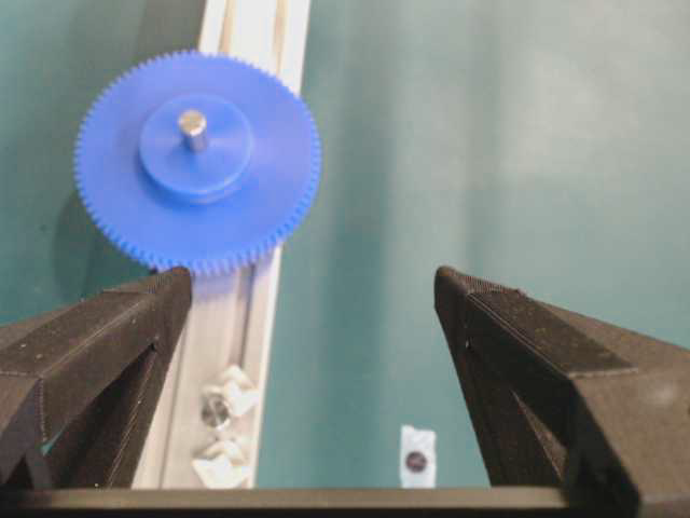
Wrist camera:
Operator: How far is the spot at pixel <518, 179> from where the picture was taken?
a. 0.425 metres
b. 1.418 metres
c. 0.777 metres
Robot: a
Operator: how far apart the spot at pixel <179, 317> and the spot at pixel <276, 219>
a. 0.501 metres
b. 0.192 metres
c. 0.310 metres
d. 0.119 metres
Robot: b
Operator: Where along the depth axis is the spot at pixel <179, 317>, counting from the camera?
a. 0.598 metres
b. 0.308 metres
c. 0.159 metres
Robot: c
